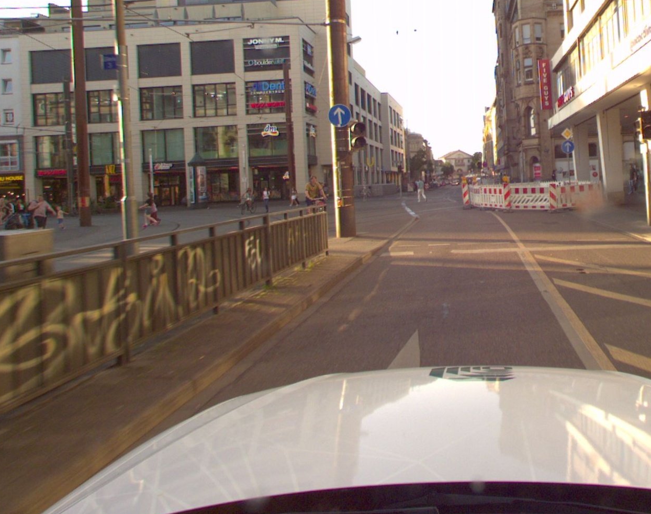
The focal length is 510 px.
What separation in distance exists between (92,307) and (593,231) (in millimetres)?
11243

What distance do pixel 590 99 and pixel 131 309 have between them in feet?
58.2

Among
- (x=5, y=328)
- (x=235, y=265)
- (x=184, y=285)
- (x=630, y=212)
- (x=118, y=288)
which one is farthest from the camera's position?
(x=630, y=212)

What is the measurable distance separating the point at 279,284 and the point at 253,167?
50.9 meters

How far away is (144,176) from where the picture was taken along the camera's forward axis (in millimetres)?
58744

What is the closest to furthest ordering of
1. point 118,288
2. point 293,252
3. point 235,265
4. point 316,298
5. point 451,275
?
point 118,288 → point 235,265 → point 316,298 → point 451,275 → point 293,252

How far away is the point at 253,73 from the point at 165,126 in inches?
412

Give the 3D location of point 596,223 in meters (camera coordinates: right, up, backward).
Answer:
(8.05, 0.85, -13.88)

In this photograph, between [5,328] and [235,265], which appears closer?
[5,328]

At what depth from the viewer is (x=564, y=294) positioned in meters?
6.05

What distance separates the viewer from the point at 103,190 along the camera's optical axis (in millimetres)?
58194

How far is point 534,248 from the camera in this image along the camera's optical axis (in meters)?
9.78

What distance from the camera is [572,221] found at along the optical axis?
584 inches

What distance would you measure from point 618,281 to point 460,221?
1058 centimetres

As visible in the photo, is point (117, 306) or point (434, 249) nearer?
point (117, 306)

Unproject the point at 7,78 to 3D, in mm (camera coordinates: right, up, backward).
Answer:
(-31806, 18737, -60993)

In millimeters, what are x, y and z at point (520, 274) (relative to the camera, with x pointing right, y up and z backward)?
(2948, -316, -7453)

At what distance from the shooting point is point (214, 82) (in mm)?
54730

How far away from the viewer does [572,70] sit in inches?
853

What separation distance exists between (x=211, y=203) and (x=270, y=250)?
55952 millimetres

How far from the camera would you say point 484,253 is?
9.65 m

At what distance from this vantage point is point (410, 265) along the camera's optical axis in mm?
9021

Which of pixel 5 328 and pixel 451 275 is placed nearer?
pixel 5 328
